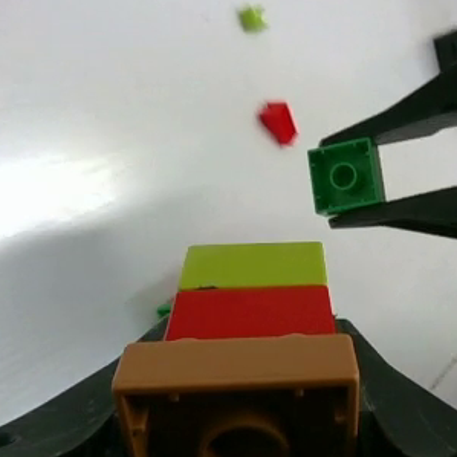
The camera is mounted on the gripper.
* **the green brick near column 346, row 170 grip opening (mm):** 33
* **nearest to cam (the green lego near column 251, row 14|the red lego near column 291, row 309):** red lego
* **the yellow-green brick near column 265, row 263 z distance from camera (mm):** 132
